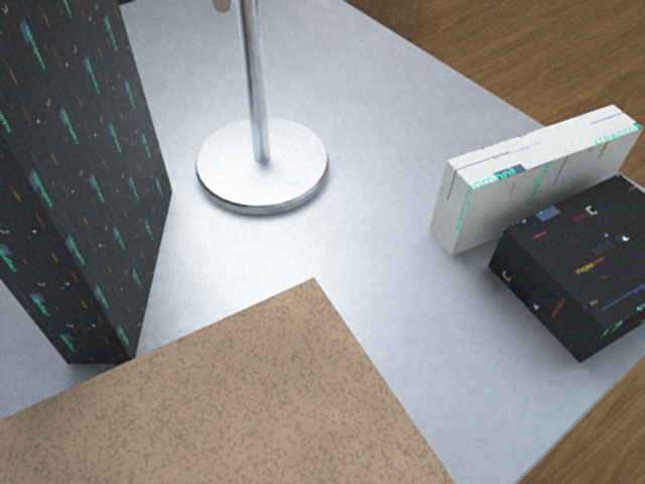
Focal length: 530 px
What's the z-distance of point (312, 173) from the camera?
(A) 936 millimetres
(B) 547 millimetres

B

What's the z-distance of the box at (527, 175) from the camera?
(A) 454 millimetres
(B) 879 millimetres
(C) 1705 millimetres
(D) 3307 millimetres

A

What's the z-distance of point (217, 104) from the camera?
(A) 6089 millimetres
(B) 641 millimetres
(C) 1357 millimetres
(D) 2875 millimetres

B

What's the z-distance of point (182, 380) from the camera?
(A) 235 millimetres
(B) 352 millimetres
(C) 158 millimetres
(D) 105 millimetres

B

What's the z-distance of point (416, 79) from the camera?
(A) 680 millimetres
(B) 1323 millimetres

A

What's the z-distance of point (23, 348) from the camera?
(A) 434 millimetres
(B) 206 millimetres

A

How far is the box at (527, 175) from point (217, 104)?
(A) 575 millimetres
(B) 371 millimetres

B

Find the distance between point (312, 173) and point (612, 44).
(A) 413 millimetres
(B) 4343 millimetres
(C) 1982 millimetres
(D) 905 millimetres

C

